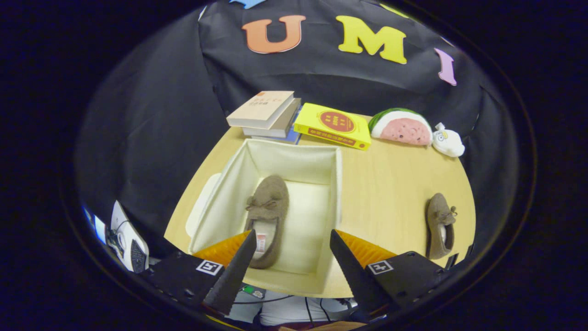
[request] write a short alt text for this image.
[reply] fisheye view of a gripper over a wooden table with a pair of brown shoes, one of them in a cream bin.
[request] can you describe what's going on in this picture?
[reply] a gripper with two dark fingers reaches over a light wooden table that has a cream bin with a brown shoe in it. another brown shoe sits off to the right, and books, a yellow box, a watermelon slice plush and a small white object are along the back. behind it all is a dark cloth with colorful letters on it.
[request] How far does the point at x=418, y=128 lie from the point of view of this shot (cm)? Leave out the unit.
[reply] 41.9
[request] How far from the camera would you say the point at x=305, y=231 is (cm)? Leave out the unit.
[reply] 29.4
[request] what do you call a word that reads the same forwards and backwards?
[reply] a palindrome
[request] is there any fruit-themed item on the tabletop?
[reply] yes, a watermelon slice
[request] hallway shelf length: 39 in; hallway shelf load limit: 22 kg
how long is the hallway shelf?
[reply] 39 in
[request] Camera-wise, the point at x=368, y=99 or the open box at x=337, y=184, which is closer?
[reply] open box at x=337, y=184
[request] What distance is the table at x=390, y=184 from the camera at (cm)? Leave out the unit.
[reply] 38.1
